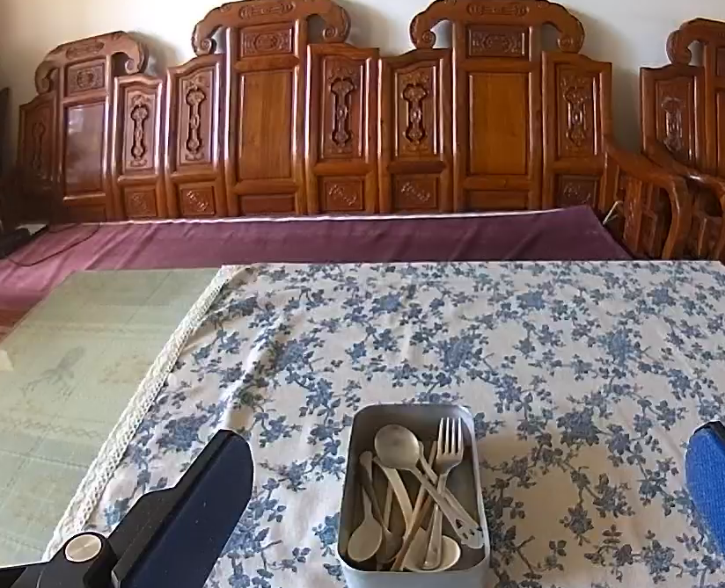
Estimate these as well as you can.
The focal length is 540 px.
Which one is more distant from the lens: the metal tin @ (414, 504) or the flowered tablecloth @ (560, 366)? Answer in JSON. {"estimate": "flowered tablecloth"}
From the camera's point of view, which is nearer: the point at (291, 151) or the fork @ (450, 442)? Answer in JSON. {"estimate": "fork @ (450, 442)"}
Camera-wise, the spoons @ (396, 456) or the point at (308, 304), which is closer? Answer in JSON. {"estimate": "spoons @ (396, 456)"}
